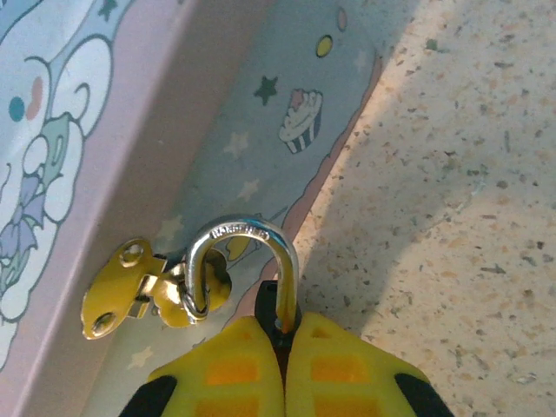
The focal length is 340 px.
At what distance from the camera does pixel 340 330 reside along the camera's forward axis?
83mm

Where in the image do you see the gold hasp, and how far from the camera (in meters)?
(129, 291), 0.073 meters

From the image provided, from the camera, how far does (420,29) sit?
0.345ft

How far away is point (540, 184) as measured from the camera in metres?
0.085

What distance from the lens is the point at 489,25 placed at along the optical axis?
0.095 meters

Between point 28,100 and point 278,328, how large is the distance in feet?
0.254

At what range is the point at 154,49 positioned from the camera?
0.053 meters

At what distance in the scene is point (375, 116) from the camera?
0.110 meters

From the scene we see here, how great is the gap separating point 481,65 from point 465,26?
14mm

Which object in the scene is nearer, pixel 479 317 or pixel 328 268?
pixel 479 317

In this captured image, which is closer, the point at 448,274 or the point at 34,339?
the point at 34,339

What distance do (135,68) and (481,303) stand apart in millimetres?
97

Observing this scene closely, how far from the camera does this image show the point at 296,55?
0.254ft

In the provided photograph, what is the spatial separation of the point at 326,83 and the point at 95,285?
2.84 inches

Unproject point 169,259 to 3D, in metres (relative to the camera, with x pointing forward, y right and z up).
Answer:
(0.083, -0.027, -0.012)

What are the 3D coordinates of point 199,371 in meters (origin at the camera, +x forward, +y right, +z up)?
(0.066, -0.016, -0.031)

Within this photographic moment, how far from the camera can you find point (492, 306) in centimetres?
8.8

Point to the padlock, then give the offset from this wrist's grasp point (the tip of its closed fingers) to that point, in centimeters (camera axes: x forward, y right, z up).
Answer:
(278, 302), offset (-0.2, -0.2, 1.0)

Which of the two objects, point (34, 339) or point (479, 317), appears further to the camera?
point (479, 317)
